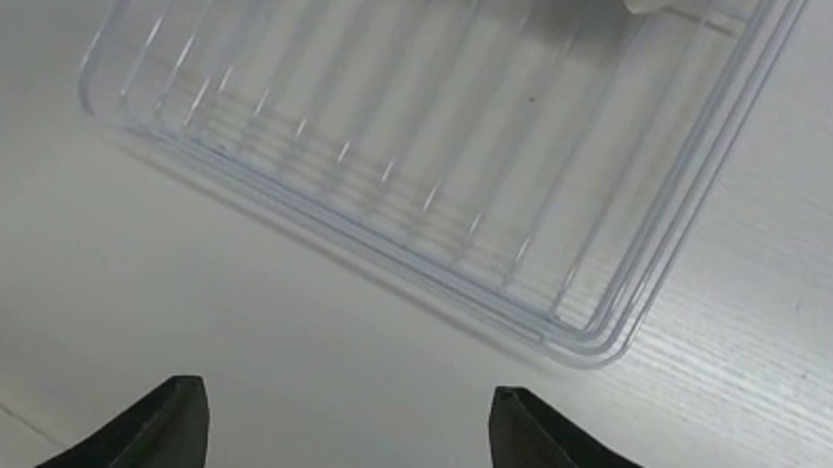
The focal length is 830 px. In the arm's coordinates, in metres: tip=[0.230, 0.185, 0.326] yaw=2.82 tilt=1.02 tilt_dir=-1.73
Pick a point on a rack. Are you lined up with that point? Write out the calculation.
Rack: at (513, 139)
Going straight down, the gripper lands at: (497, 402)
Error right in the picture ≈ 0.014 m
Error up in the picture ≈ 0.152 m
Picture right, in the arm's axes = (cos(yaw), sin(yaw)) = (cos(2.82), sin(2.82)) = (-0.949, 0.316)
Picture up, in the arm's axes = (-sin(yaw), cos(yaw)) = (-0.316, -0.949)
Move = error right × picture right + error up × picture up = 0.014 × (-0.949, 0.316) + 0.152 × (-0.316, -0.949) = (-0.061, -0.140) m
New position = tip + move = (0.230, 0.185) + (-0.061, -0.140) = (0.169, 0.045) m
Length of the move = √((-0.061)² + (-0.140)²) = 0.153 m
Lined up (within 0.02 m)? 0.153 ≥ 0.02, so no
